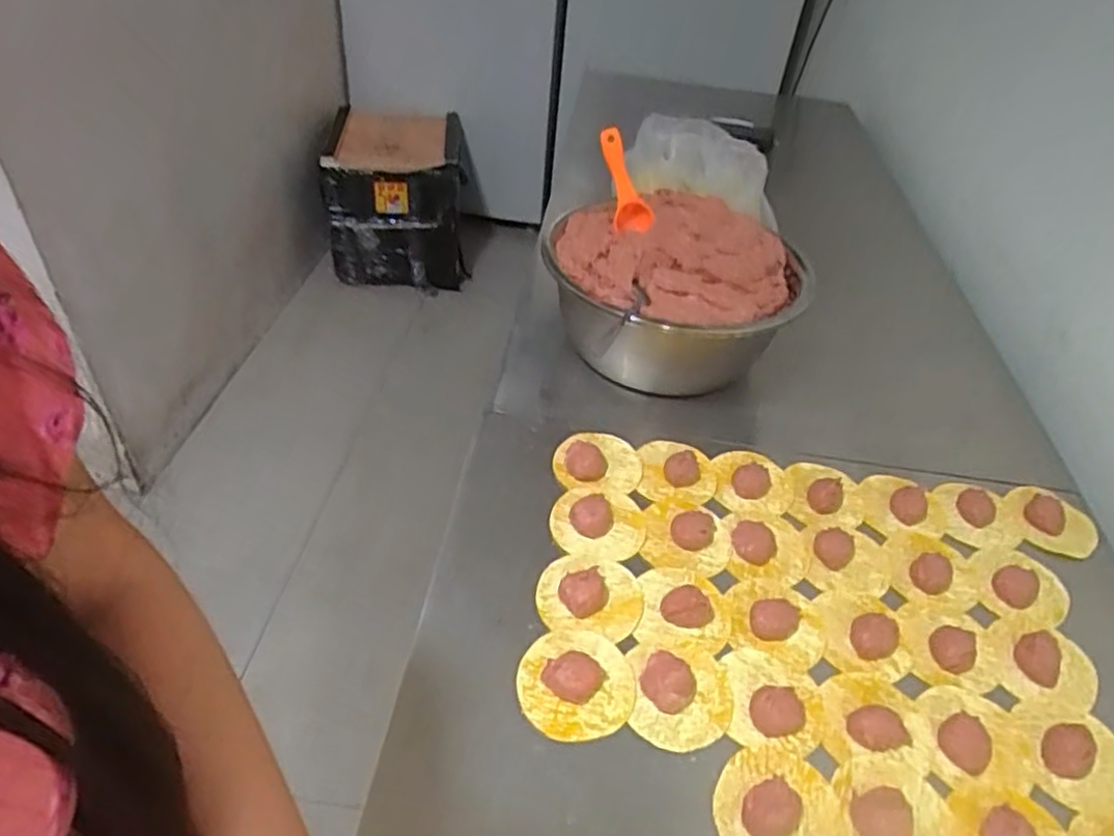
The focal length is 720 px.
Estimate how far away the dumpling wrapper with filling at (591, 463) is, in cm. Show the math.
Endpoints: (552, 458), (642, 467)
Physical size ≈ 8.6 cm
Size in pixels = √((642 − 552)² + (467 − 458)²) = 90 px
Distance = focal length × physical size / size in pixels = 720 × 8.6 / 90 = 68.8 cm
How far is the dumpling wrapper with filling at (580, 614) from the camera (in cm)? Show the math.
Endpoints: (534, 599), (643, 599)
Physical size ≈ 8.7 cm
Size in pixels = 643 − 534 = 109 px
Distance = focal length × physical size / size in pixels = 720 × 8.7 / 109 = 57.5 cm
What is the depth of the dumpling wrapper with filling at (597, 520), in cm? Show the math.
Endpoints: (548, 525), (645, 525)
Physical size ≈ 8.5 cm
Size in pixels = 645 − 548 = 97 px
Distance = focal length × physical size / size in pixels = 720 × 8.5 / 97 = 63.1 cm
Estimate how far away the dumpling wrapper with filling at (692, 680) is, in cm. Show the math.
Endpoints: (679, 645), (679, 753)
Physical size ≈ 7.8 cm
Size in pixels = 753 − 645 = 108 px
Distance = focal length × physical size / size in pixels = 720 × 7.8 / 108 = 52.0 cm
